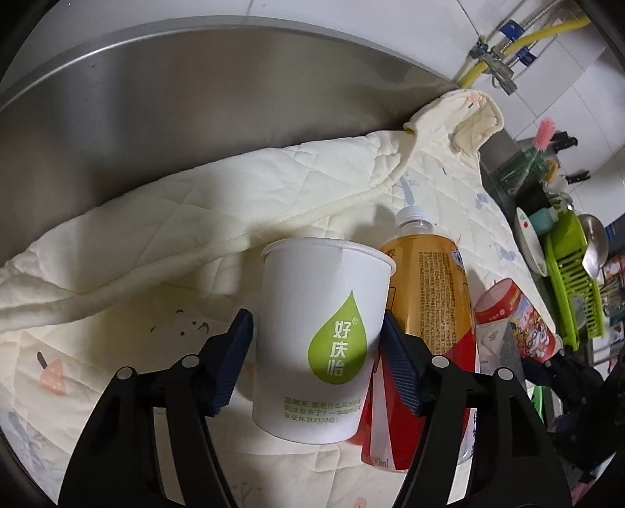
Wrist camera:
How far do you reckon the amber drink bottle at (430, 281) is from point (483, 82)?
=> 24.9 inches.
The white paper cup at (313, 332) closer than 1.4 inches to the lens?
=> No.
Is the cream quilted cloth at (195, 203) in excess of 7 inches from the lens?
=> No.
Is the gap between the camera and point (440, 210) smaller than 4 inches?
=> No.
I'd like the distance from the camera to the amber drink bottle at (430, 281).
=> 4.5 inches.
